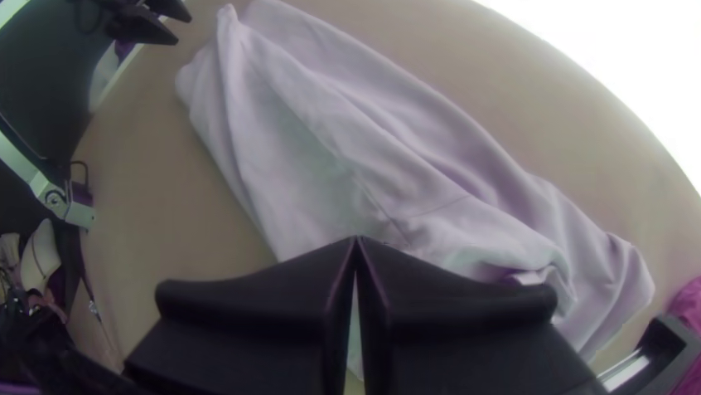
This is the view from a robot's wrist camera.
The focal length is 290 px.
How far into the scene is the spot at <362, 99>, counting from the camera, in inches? 10.4 inches
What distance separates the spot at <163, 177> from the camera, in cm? 33.1 centimetres
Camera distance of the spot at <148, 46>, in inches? 18.1 inches
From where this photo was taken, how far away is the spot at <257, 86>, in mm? 295 millimetres
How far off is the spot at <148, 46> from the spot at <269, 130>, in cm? 49.8 centimetres
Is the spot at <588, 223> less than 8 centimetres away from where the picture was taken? no
